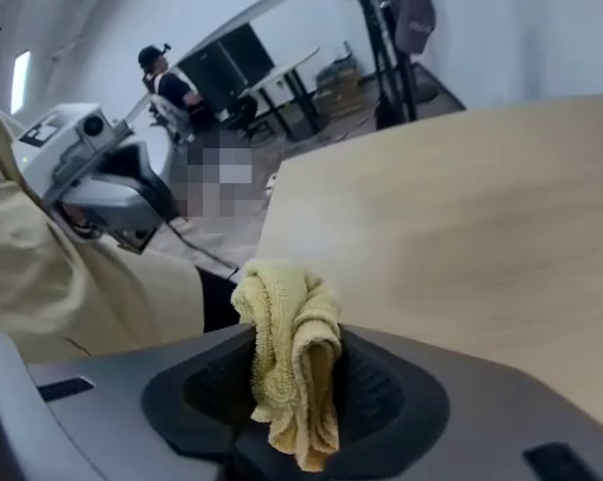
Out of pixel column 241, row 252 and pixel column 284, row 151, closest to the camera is pixel column 241, row 252.
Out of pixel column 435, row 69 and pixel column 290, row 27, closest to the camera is pixel column 435, row 69.
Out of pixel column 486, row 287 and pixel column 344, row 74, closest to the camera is pixel column 486, row 287.
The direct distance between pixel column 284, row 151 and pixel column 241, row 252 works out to 1.3 meters.
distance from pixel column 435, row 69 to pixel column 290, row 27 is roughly 2.0 meters
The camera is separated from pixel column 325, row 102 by 2.6 meters.
